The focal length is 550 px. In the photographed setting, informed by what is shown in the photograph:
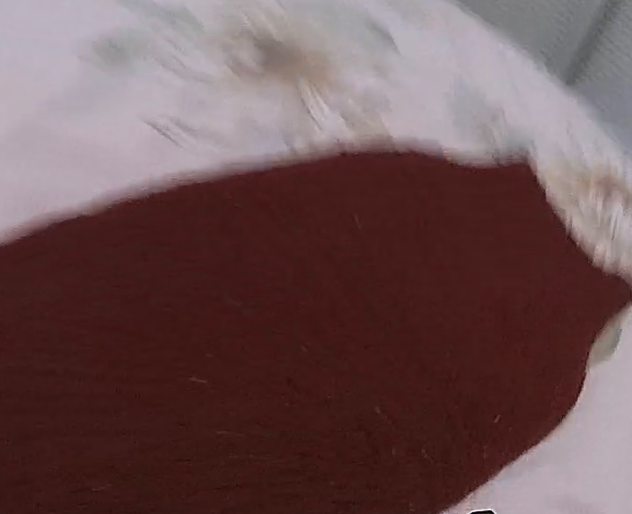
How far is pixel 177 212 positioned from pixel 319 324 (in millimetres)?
72

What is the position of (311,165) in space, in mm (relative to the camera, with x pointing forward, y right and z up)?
(244, -1, 40)

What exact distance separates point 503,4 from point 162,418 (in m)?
1.02

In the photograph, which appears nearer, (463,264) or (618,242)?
(463,264)

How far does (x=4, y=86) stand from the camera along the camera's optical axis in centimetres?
24.5

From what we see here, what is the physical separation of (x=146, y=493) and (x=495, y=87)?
0.998 ft

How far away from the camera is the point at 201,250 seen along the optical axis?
207 mm

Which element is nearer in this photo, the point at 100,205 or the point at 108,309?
the point at 108,309

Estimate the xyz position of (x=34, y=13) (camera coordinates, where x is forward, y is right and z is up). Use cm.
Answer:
(28.8, -16.3, 15.8)

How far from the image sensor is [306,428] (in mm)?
175

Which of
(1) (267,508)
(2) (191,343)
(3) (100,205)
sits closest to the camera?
(1) (267,508)

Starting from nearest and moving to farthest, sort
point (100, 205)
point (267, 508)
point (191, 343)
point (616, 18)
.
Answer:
point (267, 508) → point (191, 343) → point (100, 205) → point (616, 18)

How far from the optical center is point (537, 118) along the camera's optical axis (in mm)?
323

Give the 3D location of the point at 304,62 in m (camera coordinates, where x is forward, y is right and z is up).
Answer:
(0.294, -0.003, 0.107)

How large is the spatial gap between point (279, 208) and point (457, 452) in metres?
0.12

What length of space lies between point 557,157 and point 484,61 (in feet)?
0.29

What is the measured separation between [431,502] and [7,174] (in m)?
0.21

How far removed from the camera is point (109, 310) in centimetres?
18.4

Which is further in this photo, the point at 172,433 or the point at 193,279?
the point at 193,279

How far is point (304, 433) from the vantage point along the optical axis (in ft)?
0.57

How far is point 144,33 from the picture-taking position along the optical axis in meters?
0.29

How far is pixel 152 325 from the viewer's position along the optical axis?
184 millimetres

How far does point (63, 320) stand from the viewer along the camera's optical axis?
17.8cm
